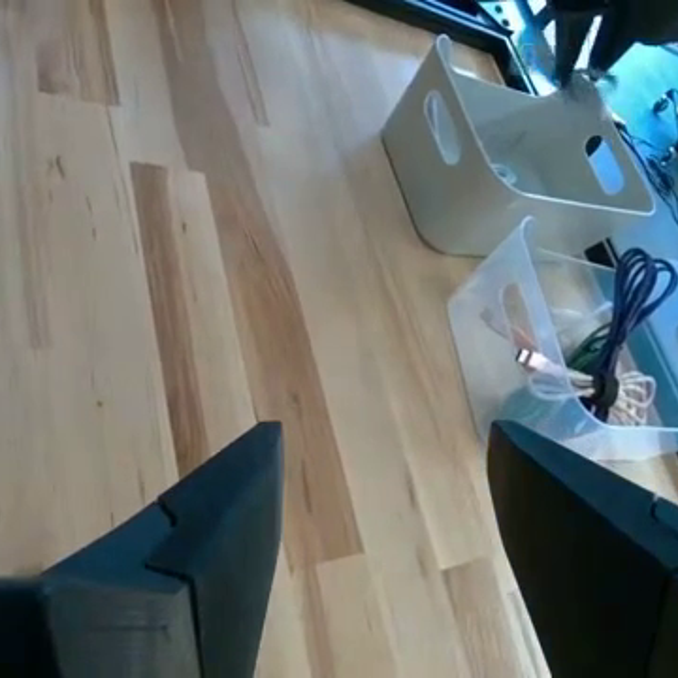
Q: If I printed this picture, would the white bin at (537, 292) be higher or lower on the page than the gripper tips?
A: In the picture, the white bin at (537, 292) appears higher than the gripper tips.
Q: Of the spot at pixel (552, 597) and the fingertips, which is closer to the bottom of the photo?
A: The spot at pixel (552, 597) is closer to the bottom edge than the fingertips.
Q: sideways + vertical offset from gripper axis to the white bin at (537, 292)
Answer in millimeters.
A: The in-plane displacement from the gripper axis to the white bin at (537, 292) amounts to 102 millimeters right and 42 millimeters down.
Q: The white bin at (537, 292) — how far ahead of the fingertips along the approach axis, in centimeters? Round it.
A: Along the gripper's pointing direction, the white bin at (537, 292) lies ahead of the fingertips by 24 centimeters.
